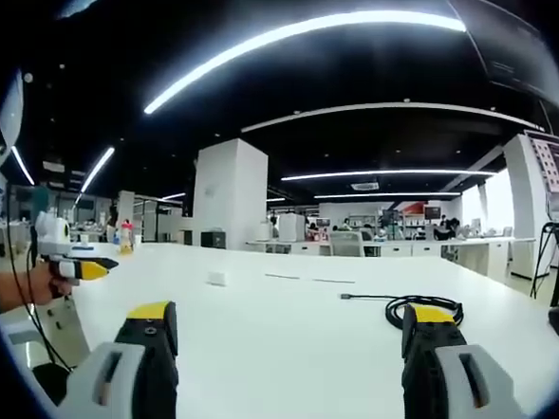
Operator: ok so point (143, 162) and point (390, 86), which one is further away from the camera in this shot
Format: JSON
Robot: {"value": "point (143, 162)"}
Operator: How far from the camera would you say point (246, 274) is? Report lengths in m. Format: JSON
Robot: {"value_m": 0.66}
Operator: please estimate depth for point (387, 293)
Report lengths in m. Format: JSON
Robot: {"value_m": 0.39}
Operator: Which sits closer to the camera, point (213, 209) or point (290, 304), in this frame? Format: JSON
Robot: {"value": "point (290, 304)"}
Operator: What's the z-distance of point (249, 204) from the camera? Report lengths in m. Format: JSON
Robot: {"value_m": 3.66}
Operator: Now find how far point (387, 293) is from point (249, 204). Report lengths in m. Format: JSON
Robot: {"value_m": 3.38}
